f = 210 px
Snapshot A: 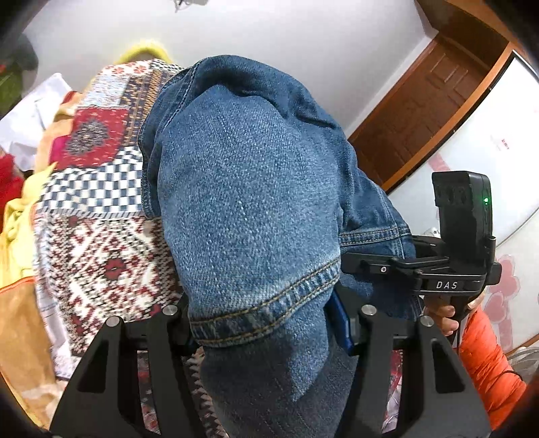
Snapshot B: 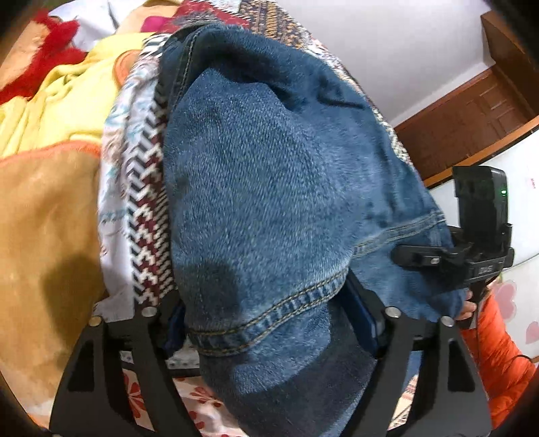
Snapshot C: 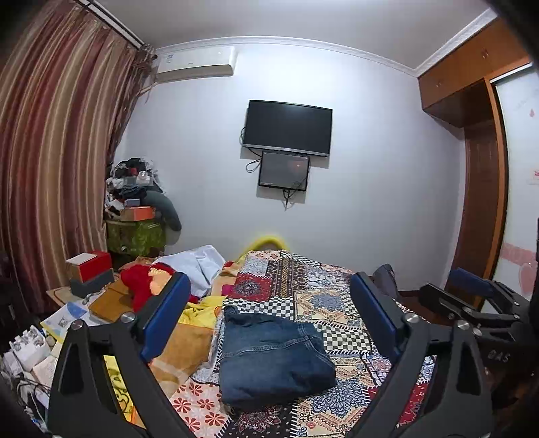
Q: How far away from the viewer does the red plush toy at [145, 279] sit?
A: 68.4cm
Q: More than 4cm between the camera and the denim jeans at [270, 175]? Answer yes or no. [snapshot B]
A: yes
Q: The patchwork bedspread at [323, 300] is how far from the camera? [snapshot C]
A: 68.6cm
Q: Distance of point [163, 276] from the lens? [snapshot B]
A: 12.9cm
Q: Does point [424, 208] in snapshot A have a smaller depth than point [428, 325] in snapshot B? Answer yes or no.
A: no
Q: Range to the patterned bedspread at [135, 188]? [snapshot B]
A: 12.6cm
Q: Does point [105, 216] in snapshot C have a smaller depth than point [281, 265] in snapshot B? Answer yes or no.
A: no
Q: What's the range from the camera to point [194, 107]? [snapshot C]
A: 175.4cm
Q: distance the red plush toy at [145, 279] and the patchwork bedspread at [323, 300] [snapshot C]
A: 68.7cm
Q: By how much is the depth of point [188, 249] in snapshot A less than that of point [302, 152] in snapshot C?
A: 158.3cm
